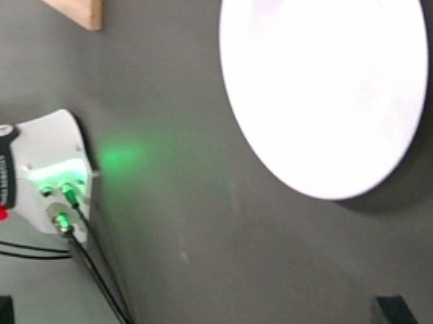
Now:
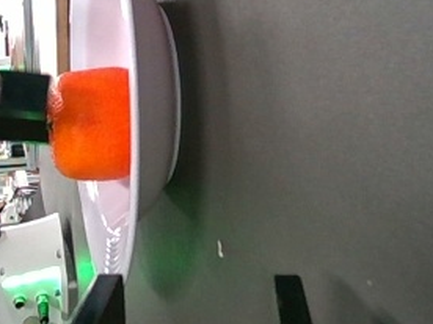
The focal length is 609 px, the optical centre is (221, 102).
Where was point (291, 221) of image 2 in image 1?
out of view
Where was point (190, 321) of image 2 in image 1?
[384, 212]
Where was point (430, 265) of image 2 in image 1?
out of view
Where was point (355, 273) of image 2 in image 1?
out of view
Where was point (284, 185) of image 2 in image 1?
out of view
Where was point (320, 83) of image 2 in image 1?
out of view
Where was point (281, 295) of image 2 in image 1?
on the gripper
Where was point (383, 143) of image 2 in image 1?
out of view
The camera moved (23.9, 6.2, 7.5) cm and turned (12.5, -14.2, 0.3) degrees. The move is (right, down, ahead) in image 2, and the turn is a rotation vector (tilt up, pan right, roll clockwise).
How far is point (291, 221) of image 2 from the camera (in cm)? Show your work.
In image 1: out of view, so can't triangulate
Estimated depth ~ 19.4 cm
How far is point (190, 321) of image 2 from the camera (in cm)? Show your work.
In image 1: (384, 212)
Lens distortion: small
With the camera's turn undone = (384, 212) rotated by (-12.5, 14.2, -0.3) degrees = (582, 378)
Parallax in x = 582 - 190 = 392 px
Pixels from centre = 582 - 221 = 361 px
Depth = (focal length * move right - pixels from centre * move ahead) / parallax = (609 * 23.9 - 361 * 7.5) / 392 = (14555.1 - 2707.5) / 392 = 11847.6 / 392 = 30.2 cm
